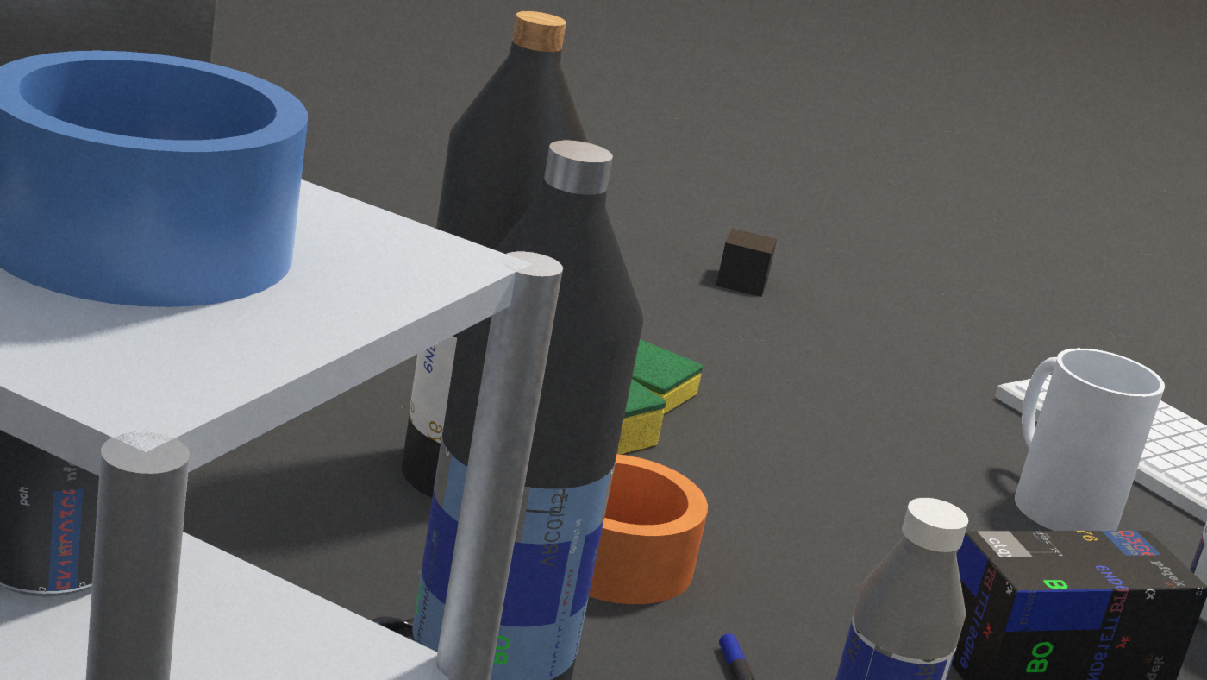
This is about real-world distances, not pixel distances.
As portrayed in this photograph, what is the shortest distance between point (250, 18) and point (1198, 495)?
1.287m

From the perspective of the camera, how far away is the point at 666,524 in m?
1.047

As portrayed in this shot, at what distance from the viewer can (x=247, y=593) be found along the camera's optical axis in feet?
2.213

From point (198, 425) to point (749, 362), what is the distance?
99.3 cm

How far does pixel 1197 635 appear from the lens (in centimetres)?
113.4

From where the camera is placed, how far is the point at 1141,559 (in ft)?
3.433

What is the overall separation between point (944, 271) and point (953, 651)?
874 mm

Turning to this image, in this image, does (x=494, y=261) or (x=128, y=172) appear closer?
(x=128, y=172)

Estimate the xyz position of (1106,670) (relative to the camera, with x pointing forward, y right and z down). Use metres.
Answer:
(1.033, 0.298, 0.196)

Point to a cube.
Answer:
[746,262]

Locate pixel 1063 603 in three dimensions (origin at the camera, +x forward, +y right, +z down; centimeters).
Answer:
(99.9, 26.4, 15.1)

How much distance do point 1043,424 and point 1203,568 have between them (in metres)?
0.152

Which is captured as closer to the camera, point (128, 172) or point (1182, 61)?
point (128, 172)

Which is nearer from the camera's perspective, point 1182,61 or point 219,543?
point 219,543

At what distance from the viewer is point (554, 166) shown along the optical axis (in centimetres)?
80.7

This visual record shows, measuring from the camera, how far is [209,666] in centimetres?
62.8

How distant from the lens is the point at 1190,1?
3421mm

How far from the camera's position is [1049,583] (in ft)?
3.278

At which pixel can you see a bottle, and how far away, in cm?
[910,601], 85.3 cm
